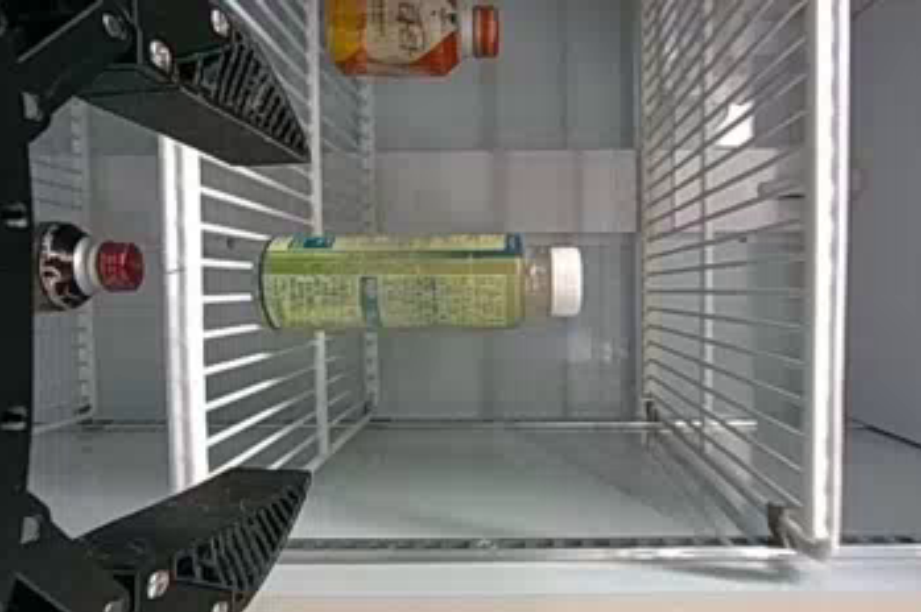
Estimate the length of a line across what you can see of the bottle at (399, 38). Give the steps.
Physical size ≈ 12.6 cm
Opposite edges: (328, 38), (497, 38)
Apparent size = 497 − 328 = 169 px
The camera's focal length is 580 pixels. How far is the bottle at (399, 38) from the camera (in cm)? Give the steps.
Distance from the camera = focal length × physical size ÷ apparent size = 580 × 12.6 ÷ 169 = 43.2 cm
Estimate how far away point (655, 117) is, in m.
0.555
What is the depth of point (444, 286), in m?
0.311
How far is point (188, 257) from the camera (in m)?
0.248
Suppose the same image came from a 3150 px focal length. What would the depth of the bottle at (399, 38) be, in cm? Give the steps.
Distance from the camera = focal length × physical size ÷ apparent size = 3150 × 12.6 ÷ 169 = 234.9 cm
